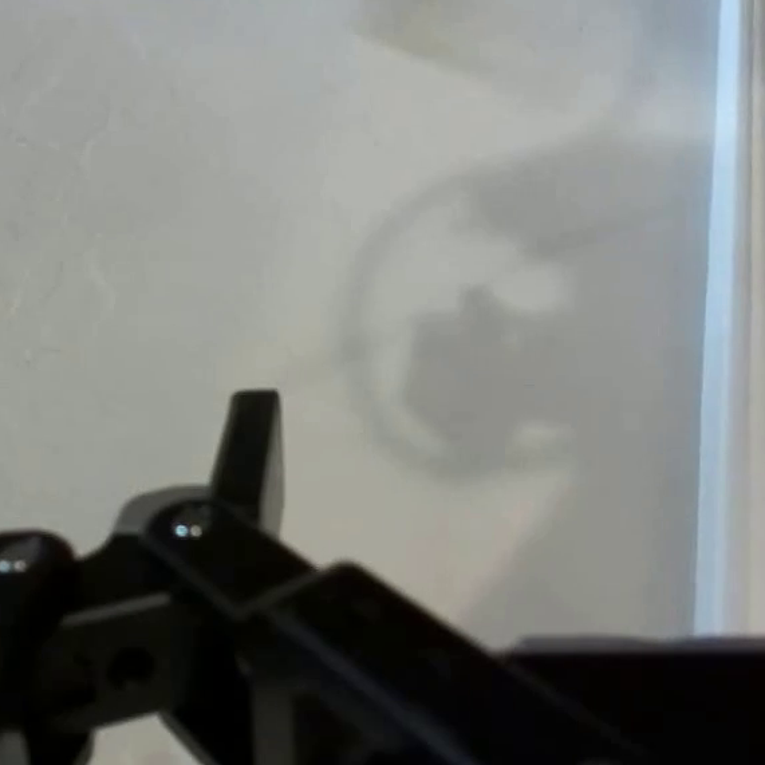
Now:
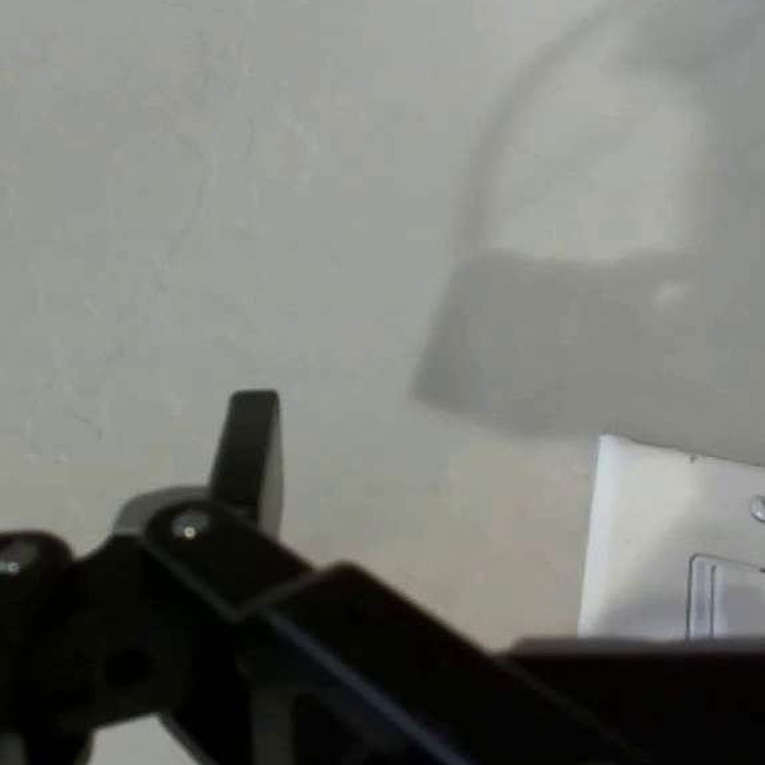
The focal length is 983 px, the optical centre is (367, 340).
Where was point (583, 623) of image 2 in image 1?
hidden
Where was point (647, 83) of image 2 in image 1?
[394, 312]
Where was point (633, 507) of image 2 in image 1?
hidden
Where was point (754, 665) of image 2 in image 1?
on the gripper
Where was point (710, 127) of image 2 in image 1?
[432, 361]
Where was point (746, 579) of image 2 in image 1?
hidden
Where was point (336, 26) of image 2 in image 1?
[155, 196]
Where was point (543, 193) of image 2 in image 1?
[289, 386]
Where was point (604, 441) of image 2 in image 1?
hidden
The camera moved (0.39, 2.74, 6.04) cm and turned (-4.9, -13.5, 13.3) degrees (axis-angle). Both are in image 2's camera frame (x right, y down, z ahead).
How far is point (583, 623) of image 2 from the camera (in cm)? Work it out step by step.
Match in image 1: hidden, so can't triangulate
Depth ~ 22.4 cm
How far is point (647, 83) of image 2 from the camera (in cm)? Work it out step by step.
Match in image 1: (394, 312)
Lens distortion: small
Corrected for the turn = (394, 312) rotated by (4.9, 13.5, -13.3) degrees = (613, 192)
Disparity in y = 192 - 83 = 109 px
Pixels from centre = 192 - 340 = -148 px
Depth = (focal length * move down - pixels from centre * move ahead) / disparity = (983 * 2.74 - (-148) * 6.04) / 109 = (2693.42 - (-893.92)) / 109 = 3587.34 / 109 = 32.9 cm
